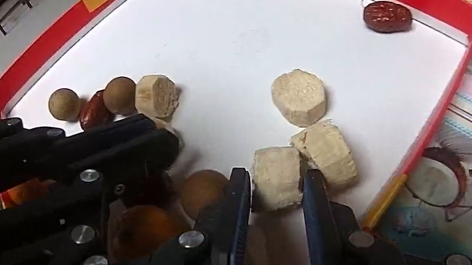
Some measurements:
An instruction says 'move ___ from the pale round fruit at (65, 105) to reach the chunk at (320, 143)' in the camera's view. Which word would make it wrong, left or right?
left
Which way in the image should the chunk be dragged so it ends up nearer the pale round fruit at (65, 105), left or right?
left
